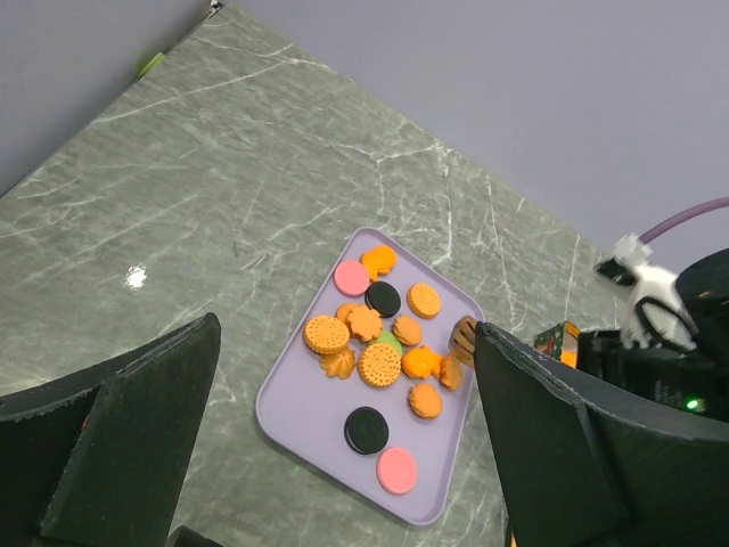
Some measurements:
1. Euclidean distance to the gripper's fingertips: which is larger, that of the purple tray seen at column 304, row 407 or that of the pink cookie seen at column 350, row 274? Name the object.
The pink cookie
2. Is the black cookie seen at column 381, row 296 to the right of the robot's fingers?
Yep
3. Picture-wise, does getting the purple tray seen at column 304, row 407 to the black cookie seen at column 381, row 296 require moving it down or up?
Up
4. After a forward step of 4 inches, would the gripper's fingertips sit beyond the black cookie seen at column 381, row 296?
Nope
